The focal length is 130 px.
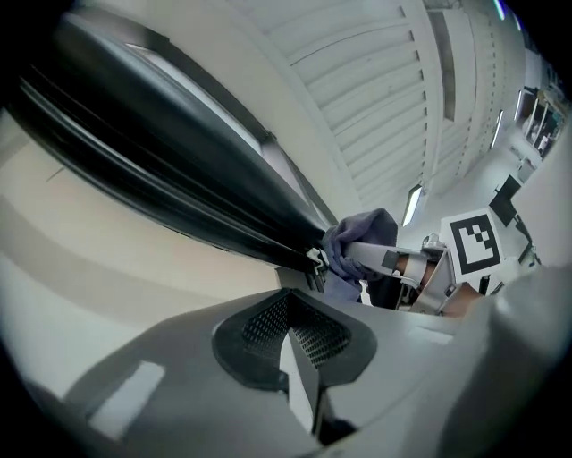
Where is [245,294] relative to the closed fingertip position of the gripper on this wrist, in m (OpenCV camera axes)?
(-0.060, 0.033, 0.046)

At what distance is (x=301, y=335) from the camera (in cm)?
8.8

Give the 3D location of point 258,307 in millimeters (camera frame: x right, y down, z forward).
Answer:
(-18, 51, 77)

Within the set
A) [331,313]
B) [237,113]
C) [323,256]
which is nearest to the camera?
[331,313]

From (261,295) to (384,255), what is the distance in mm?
130

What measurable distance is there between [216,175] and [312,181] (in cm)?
115.8

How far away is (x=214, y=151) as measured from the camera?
0.079 meters

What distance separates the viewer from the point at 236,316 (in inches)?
2.51

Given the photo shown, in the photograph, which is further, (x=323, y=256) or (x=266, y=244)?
(x=323, y=256)

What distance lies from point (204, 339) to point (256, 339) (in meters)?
0.034

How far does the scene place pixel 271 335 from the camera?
0.256 feet

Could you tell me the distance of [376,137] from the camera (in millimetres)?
1084

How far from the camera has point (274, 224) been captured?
0.445 ft

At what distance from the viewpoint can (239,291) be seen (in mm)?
152

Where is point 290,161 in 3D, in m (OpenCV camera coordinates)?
(0.031, -0.497, 0.968)

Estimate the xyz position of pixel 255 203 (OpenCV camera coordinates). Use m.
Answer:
(-0.027, -0.019, 0.111)

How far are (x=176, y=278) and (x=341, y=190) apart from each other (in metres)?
1.463

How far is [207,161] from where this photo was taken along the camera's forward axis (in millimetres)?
79

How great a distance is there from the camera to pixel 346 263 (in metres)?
0.169

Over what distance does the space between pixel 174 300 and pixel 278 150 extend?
611 millimetres

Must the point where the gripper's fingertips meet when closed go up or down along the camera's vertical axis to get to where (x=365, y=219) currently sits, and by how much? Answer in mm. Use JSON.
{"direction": "up", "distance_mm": 62}

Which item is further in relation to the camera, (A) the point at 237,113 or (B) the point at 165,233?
(A) the point at 237,113

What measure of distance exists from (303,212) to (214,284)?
5.10 inches

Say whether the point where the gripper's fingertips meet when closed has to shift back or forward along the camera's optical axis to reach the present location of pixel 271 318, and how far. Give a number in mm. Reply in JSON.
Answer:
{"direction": "back", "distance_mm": 30}

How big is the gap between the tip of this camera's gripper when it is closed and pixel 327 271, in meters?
0.094

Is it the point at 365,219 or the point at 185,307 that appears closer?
the point at 185,307

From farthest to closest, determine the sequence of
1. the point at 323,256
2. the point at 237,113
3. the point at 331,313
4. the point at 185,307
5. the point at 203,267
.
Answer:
the point at 237,113, the point at 323,256, the point at 203,267, the point at 185,307, the point at 331,313
